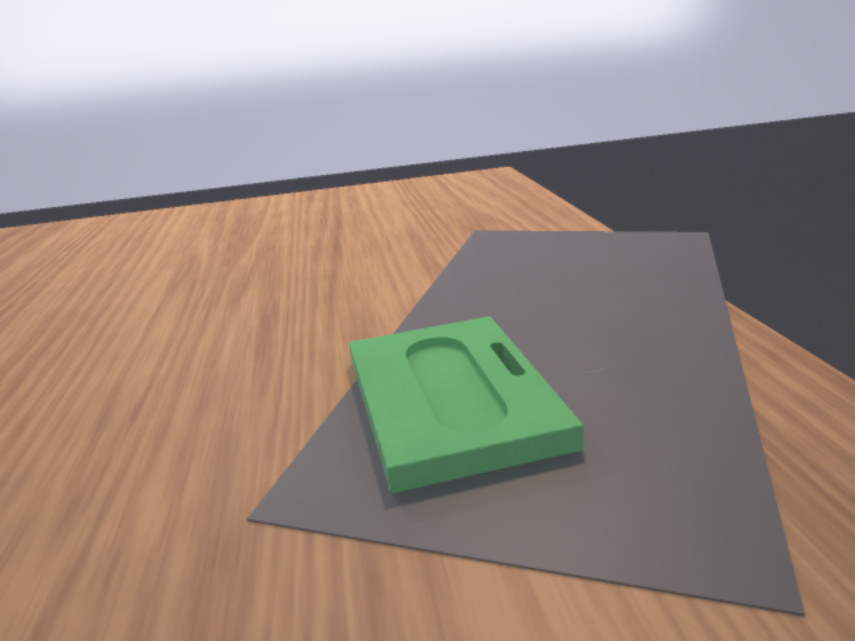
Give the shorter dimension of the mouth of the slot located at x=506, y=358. 0.4 inches
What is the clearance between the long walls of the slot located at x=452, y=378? 1.6 inches
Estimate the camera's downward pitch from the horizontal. 24°
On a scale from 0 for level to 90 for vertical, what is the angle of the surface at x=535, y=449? 90°
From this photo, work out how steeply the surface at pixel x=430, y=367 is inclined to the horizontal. 0°
